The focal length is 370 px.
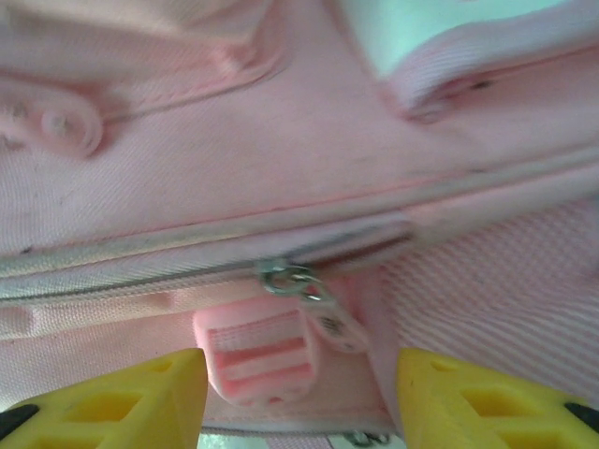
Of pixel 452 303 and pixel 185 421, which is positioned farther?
pixel 452 303

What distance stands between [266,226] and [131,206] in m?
0.045

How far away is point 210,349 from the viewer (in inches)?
3.85

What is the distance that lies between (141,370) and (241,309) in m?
0.029

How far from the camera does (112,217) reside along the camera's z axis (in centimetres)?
11.1

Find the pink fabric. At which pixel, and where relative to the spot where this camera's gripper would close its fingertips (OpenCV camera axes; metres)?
[281, 169], offset (-0.007, -0.052, 0.017)

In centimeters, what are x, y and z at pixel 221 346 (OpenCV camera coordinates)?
(-2.1, 3.3, 9.7)

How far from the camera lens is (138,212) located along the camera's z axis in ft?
0.362

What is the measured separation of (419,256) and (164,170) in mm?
82

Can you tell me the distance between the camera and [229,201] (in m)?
0.106

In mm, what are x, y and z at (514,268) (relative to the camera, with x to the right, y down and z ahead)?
(58, 12, 99)

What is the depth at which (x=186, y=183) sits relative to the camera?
11.3 centimetres

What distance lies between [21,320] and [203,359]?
5.7 centimetres

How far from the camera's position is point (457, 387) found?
0.070m

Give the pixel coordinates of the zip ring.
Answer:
(284, 276)

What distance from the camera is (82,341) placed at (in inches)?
4.27

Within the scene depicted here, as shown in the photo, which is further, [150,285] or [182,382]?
[150,285]

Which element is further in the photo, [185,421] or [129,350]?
[129,350]

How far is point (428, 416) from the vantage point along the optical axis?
73 millimetres
